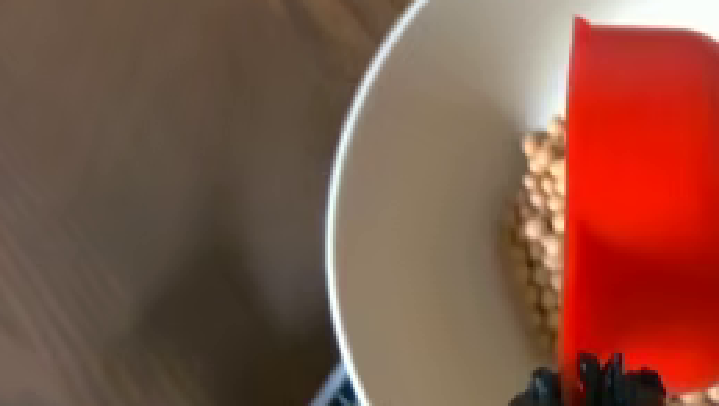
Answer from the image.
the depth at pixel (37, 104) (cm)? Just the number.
44.8
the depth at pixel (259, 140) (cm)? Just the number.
38.3
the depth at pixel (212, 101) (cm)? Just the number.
39.8
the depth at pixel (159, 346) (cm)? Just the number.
39.7
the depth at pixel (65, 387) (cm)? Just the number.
42.0
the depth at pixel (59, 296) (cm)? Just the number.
42.7
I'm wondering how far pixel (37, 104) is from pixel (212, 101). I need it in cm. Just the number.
9.7
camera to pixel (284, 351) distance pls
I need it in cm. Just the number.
36.6
